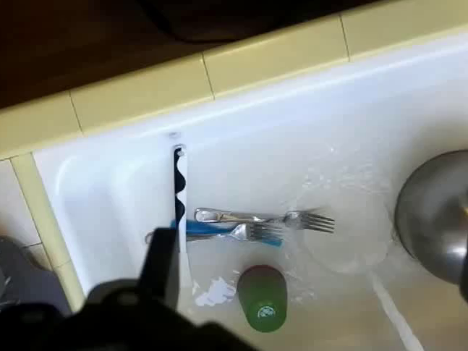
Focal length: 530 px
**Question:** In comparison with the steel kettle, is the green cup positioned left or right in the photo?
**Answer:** left

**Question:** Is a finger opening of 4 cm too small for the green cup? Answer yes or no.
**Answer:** yes

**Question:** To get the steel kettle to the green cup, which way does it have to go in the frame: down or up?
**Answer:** down

